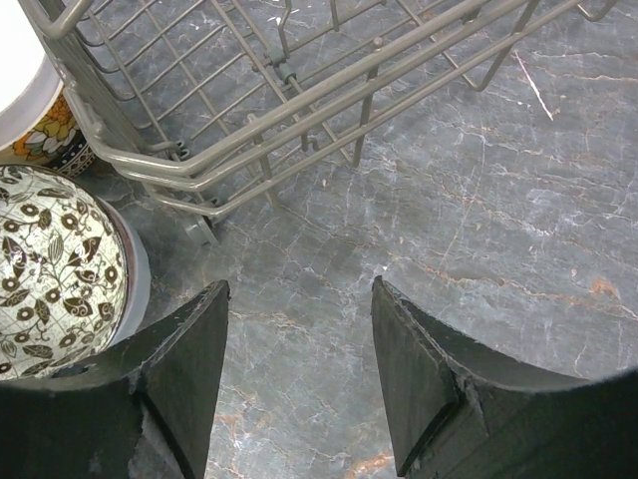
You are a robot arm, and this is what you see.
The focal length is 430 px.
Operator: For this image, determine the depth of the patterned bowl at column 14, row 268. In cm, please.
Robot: 25.2 cm
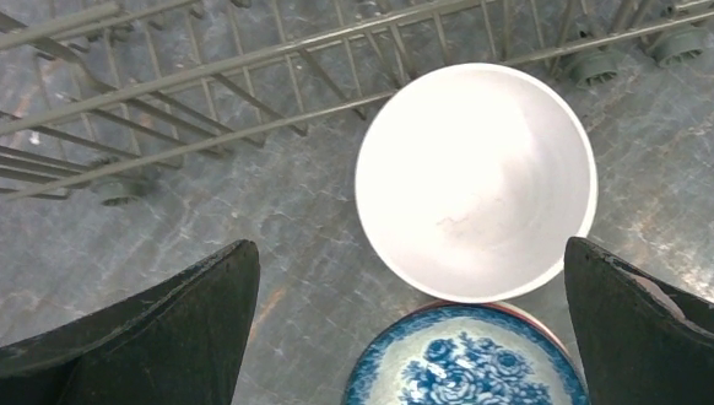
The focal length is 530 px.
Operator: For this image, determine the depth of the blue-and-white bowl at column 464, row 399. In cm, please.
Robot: 28.6 cm
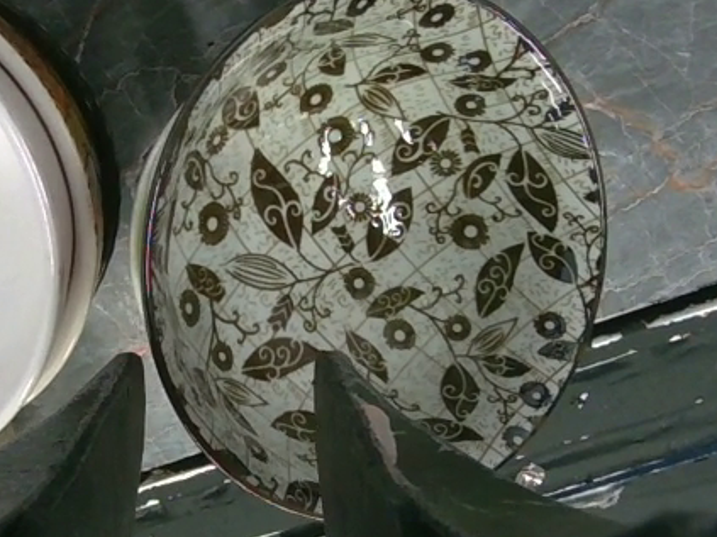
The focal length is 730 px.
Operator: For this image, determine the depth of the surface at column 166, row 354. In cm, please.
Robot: 14.6 cm
